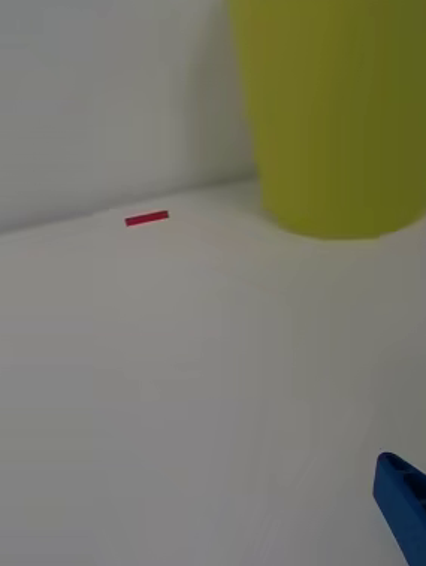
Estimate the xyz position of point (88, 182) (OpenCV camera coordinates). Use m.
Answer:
(-0.136, -0.109, 0.639)

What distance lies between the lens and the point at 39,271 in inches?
22.31

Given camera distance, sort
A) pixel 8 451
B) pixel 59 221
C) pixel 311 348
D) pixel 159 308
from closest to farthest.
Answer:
1. pixel 8 451
2. pixel 311 348
3. pixel 159 308
4. pixel 59 221

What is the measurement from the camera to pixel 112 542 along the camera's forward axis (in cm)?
30.1

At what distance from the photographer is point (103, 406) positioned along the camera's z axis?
1.278 feet

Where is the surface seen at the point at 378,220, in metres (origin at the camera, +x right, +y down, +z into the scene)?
(0.143, -0.054, 0.528)

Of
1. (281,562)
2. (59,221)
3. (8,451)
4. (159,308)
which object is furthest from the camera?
(59,221)

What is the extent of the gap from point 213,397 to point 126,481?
0.082m

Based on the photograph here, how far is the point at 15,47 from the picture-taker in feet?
1.815

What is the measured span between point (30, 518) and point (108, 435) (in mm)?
71

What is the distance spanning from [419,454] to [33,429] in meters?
0.238

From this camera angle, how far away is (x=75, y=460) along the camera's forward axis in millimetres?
351

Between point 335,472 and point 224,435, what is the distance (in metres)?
0.069

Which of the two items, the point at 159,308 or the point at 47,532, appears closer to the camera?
the point at 47,532

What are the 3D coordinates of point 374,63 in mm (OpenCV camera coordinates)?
(116, -159, 443)

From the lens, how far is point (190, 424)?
36.6cm

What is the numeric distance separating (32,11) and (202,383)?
0.385 meters

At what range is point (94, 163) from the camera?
629mm

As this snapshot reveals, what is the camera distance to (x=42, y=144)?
0.608m

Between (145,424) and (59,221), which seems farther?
(59,221)

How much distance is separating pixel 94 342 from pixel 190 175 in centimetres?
27.1

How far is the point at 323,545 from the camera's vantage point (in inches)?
11.31

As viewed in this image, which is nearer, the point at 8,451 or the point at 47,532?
the point at 47,532
